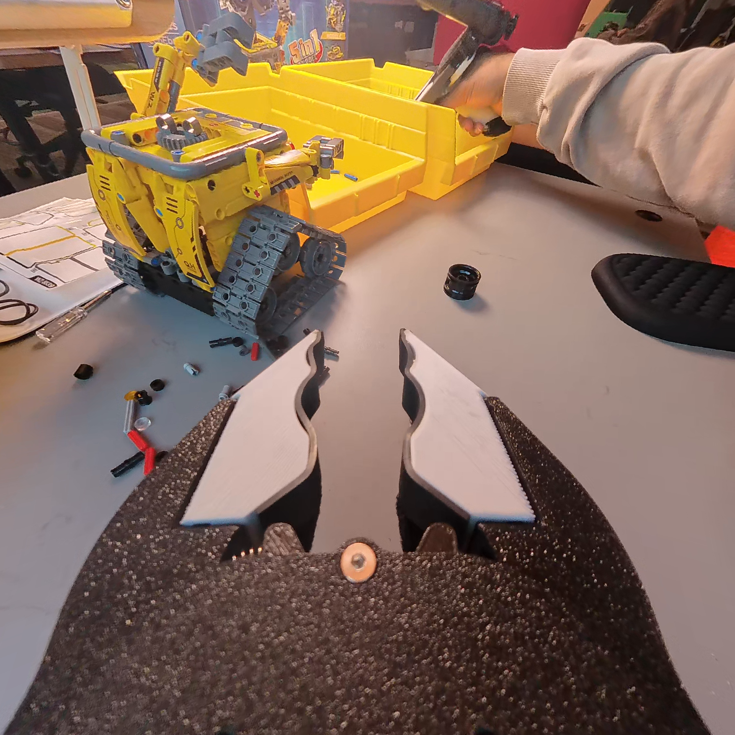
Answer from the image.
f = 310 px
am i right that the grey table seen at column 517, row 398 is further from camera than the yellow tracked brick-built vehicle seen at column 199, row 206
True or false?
true
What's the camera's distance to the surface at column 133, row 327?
24.2 cm
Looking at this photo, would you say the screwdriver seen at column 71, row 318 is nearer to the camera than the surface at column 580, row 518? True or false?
false
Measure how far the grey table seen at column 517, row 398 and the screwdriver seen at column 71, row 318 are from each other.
34.2 cm
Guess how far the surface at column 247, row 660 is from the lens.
4.2 cm
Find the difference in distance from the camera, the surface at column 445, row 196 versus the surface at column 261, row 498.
38.2 cm
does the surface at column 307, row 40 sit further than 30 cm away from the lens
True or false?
true
